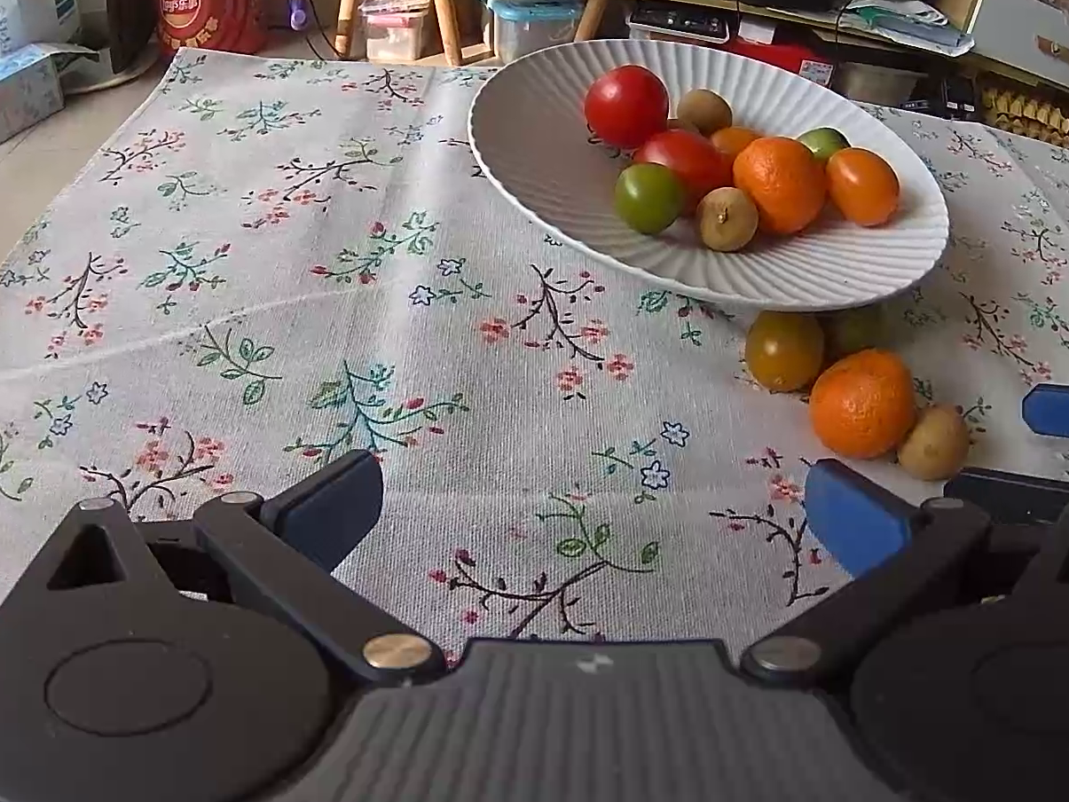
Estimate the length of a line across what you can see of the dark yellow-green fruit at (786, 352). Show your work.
Physical span ≈ 2.9 cm
Endpoints: (743, 350), (825, 355)
Apparent span = sqrt((825 - 743)^2 + (355 - 350)^2) = 82 px
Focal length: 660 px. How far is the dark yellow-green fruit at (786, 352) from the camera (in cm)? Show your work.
Depth = focal length * physical span / apparent span = 660 * 2.9 / 82 = 23.3 cm
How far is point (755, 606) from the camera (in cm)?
16.6
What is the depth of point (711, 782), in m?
0.04
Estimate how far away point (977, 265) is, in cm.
30.5
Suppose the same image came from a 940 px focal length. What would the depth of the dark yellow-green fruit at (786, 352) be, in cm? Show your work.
Depth = focal length * physical span / apparent span = 940 * 2.9 / 82 = 33.2 cm
